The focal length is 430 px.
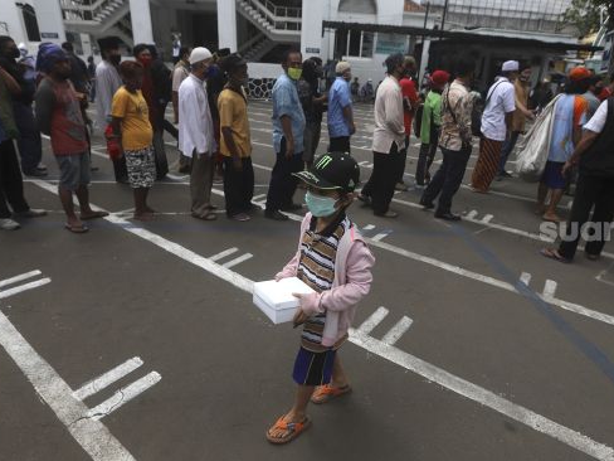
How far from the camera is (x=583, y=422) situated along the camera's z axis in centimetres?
259

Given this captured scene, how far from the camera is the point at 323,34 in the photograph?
22188 millimetres

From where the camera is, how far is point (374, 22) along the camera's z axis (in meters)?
23.8

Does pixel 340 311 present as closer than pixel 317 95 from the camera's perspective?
Yes

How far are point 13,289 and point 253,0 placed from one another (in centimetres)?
2169

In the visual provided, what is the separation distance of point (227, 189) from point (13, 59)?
11.6 feet

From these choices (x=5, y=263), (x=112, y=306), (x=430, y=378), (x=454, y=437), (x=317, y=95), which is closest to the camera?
(x=454, y=437)

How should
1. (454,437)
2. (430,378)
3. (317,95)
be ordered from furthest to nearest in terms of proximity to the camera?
1. (317,95)
2. (430,378)
3. (454,437)

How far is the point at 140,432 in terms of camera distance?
2.51 metres

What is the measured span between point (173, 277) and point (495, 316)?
2.98m

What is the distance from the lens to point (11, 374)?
9.65 ft

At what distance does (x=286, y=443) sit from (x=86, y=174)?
3989 mm

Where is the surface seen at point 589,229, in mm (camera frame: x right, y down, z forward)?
(3267, -7, 4834)

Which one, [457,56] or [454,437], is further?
[457,56]

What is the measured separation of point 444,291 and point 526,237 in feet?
7.04

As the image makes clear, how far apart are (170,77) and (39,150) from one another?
240 centimetres

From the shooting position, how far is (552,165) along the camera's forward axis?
5.80 metres

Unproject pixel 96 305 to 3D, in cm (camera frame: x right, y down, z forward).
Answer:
(-175, 62, 373)

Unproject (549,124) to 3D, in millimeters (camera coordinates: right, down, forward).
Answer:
(3405, -1492, 5906)

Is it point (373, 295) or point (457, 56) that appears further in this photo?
point (457, 56)

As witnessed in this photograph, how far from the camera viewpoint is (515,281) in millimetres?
4344

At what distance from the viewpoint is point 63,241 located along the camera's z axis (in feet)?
16.1

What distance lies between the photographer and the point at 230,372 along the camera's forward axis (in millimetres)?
2996
